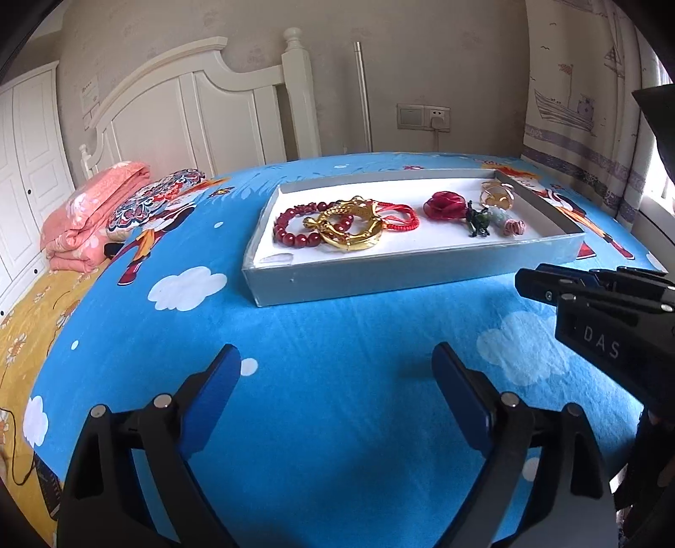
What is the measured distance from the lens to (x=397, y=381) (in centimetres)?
12.3

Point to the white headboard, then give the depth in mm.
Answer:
[198, 110], 729 mm

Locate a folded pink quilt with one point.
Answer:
[91,211]

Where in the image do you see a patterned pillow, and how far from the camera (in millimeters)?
(156,198), 559 millimeters

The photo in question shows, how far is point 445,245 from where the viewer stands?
8.20 inches

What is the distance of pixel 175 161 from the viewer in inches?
34.55

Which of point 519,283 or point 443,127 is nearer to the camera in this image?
point 519,283

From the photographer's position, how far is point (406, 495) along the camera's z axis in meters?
0.077

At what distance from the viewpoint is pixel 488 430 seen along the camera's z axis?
5.8 cm

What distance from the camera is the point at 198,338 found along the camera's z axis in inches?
6.20

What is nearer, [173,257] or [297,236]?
[297,236]

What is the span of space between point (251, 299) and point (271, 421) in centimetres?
9.5

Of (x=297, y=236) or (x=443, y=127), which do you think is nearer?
(x=297, y=236)

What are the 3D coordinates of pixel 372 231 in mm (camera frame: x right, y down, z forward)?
(31, -39, 220)

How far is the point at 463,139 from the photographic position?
70.0cm

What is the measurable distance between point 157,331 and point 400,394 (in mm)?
178

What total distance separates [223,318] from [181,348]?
0.126ft

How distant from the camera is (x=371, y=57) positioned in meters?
0.591

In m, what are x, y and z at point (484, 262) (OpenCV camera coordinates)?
(0.104, -0.010, 0.162)

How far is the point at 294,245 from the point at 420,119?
2.421 ft
